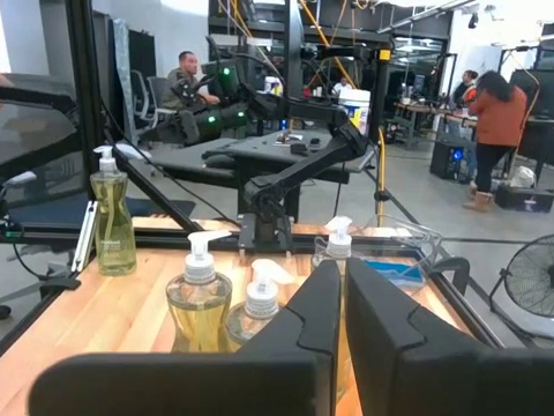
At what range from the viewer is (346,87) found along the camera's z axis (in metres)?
1.315

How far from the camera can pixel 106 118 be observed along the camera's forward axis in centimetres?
78.6

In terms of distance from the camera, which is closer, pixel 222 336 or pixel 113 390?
pixel 113 390

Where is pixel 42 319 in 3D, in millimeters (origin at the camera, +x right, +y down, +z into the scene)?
(-373, 178, 623)

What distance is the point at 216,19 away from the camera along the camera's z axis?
18.978 feet

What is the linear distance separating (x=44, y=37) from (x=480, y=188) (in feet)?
19.892

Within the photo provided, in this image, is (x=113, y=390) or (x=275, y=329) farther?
(x=275, y=329)

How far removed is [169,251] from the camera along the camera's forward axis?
0.864m

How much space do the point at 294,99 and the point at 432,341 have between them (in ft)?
2.632

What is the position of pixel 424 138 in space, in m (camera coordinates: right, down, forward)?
(2.537, -1.203, 6.253)

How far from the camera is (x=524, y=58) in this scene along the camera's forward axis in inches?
195.20

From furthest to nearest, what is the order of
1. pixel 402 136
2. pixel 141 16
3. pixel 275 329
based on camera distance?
pixel 402 136 > pixel 141 16 > pixel 275 329

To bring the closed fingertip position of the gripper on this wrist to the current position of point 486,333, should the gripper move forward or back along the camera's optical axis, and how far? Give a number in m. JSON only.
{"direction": "forward", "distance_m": 0.494}

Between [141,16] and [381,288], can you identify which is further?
[141,16]

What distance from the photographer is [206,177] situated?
129.9 cm

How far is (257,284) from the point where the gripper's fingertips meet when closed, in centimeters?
20.9

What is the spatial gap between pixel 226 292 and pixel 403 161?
6.037m

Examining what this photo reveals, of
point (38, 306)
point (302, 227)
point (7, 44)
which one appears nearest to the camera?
point (38, 306)

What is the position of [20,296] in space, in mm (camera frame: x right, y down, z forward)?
(-1328, 459, 2037)

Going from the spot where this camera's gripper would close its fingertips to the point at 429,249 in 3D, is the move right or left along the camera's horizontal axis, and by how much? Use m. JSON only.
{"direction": "right", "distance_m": 0.345}

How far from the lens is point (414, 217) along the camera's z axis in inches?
141.52

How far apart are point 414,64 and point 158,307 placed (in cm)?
614.6

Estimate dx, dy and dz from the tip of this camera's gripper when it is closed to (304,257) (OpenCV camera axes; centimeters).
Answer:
(4.5, 9.4, 75.7)

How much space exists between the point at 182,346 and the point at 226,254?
0.488 m

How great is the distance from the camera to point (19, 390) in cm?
49.2

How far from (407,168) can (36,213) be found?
190.34 inches

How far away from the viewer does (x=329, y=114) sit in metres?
0.841
